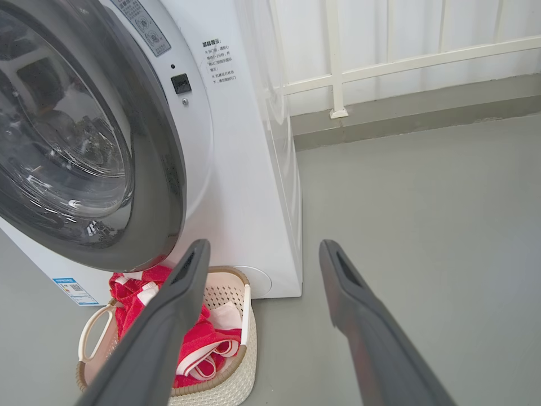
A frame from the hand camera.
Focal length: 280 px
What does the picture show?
A gripper's two dark fingers reach over a grey floor beside a white front-loading washing machine, with a basket of red and white cloth in front of it.
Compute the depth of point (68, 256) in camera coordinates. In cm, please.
roughly 47.4 cm
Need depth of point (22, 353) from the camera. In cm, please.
roughly 62.2 cm
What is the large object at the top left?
It is a white front-loading washing machine with a round dark door.
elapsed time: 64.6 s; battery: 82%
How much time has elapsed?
64.6 s
